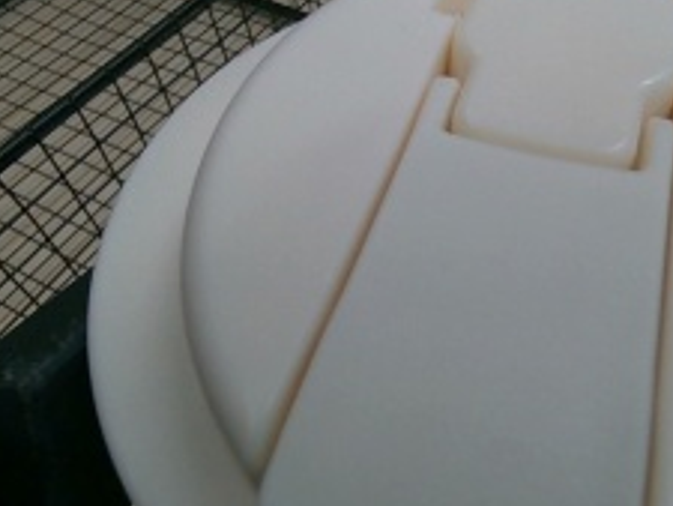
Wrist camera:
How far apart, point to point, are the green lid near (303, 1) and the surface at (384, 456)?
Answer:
Green lid not found.
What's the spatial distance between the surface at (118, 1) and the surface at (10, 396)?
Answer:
35.4 cm.
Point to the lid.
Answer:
(548, 253)
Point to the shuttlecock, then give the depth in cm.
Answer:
Not in frame.
